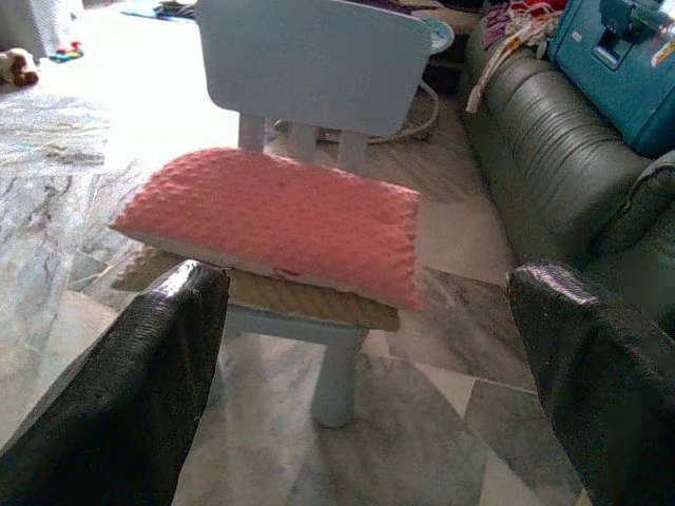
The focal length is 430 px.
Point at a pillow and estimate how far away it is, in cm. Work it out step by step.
Position in the image: (278, 215)
Edge pixels: (144, 185), (417, 250)
Apparent size = √((417 − 144)² + (250 − 185)²) = 281 px
Physical size ≈ 40.7 cm
Depth = focal length × physical size / apparent size = 430 × 40.7 / 281 = 62.3 cm
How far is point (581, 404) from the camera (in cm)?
7.6
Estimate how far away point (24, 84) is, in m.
1.624
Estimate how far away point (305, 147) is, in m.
0.760
